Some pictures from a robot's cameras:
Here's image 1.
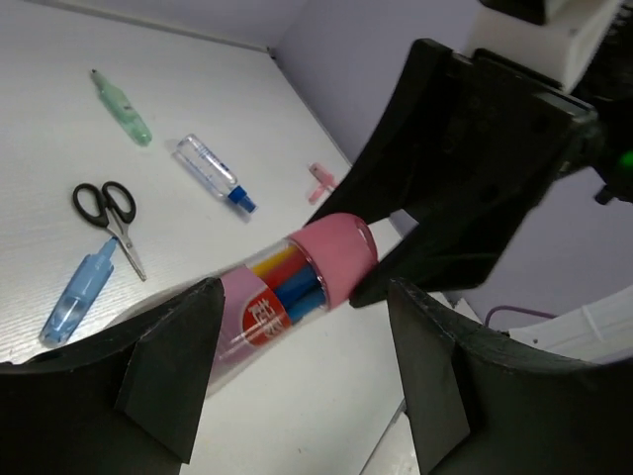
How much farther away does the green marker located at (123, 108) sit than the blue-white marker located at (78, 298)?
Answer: 15.1 centimetres.
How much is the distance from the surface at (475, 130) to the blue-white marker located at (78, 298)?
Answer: 32.6 centimetres.
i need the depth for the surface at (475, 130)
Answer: 19.2 centimetres.
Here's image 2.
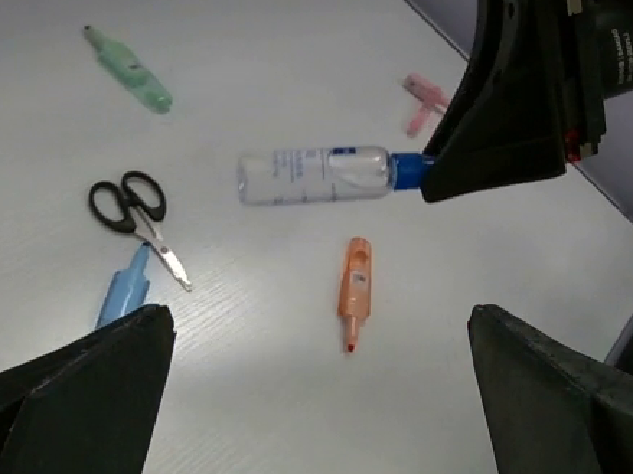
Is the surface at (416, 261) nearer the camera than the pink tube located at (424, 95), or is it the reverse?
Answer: The surface at (416, 261).
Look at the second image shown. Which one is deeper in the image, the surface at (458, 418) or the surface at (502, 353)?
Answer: The surface at (458, 418).
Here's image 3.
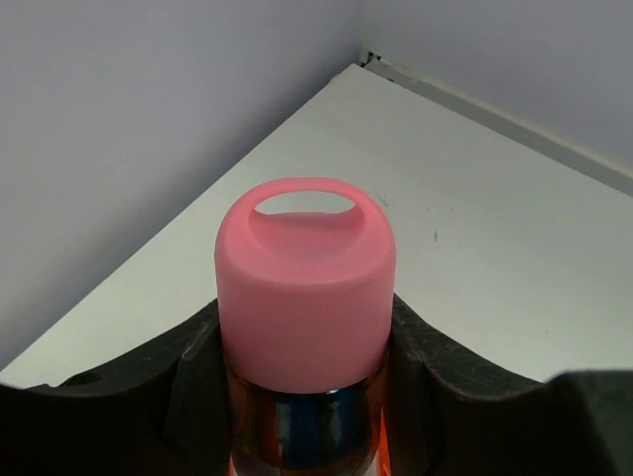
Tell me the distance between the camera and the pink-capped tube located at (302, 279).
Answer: 8.8 centimetres.
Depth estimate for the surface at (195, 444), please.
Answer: 8.8 centimetres.
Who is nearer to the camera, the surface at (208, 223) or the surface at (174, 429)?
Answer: The surface at (174, 429).
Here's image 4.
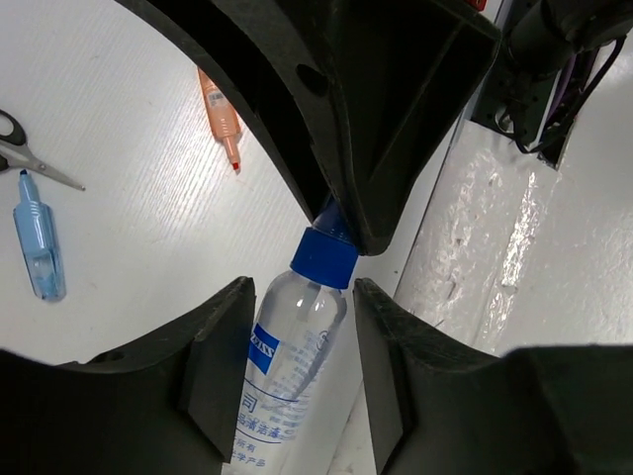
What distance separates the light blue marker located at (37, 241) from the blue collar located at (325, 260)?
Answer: 30.7 centimetres.
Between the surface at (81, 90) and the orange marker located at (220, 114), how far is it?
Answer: 13.0 centimetres.
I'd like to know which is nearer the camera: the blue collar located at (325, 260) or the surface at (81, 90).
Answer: The blue collar located at (325, 260).
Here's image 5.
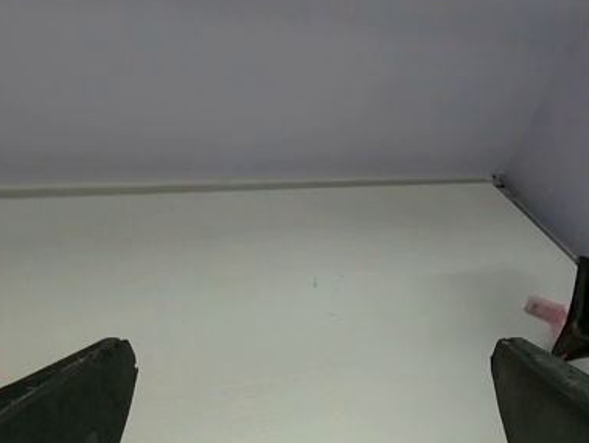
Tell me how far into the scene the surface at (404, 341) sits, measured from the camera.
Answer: 67.1 centimetres.
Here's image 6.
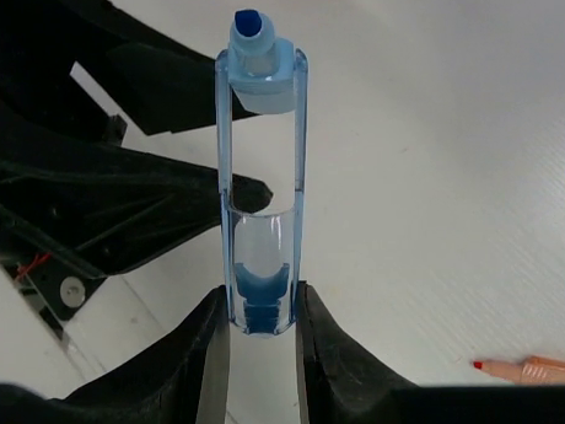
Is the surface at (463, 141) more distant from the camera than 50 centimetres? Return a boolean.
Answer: False
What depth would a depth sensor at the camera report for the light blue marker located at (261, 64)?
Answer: 13.8 centimetres.
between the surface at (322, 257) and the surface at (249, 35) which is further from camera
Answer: The surface at (322, 257).
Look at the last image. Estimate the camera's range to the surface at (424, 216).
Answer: 36.0 centimetres.
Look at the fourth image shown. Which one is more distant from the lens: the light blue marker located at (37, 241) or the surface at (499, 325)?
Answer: The surface at (499, 325).
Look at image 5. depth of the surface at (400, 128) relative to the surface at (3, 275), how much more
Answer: 34.0 centimetres.
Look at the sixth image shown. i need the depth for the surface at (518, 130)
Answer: 33.9 centimetres.
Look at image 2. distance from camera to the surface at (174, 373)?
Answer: 40.5 centimetres.
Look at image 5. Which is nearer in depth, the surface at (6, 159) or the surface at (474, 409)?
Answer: The surface at (474, 409).
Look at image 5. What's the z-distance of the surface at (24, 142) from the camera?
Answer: 72.0 centimetres.
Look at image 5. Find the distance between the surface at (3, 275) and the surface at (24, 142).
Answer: 18.5 centimetres.
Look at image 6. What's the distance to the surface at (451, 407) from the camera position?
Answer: 3.3 centimetres.
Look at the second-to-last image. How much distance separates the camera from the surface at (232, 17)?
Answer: 73.2 centimetres.
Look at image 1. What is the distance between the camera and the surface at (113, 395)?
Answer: 7.2 centimetres.
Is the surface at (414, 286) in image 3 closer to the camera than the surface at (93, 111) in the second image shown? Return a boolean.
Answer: True
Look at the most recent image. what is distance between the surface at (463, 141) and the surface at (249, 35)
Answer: 25.7 centimetres.
